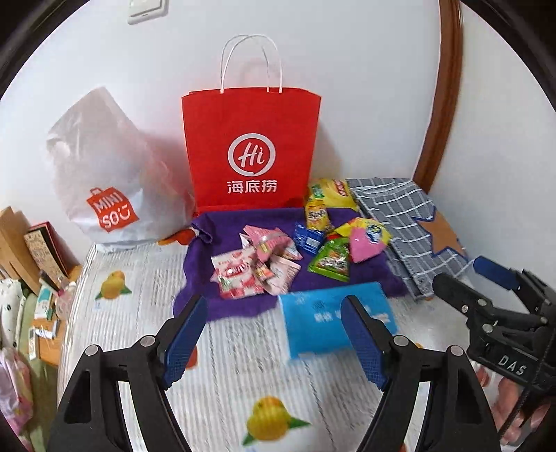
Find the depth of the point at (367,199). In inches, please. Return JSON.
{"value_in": 17.5}
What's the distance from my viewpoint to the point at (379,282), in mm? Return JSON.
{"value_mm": 320}
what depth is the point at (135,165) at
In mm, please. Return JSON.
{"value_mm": 272}
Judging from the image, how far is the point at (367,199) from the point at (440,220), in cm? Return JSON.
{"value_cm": 24.4}
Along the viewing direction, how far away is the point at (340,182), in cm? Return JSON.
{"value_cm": 52.5}
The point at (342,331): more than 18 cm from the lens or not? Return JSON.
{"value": true}
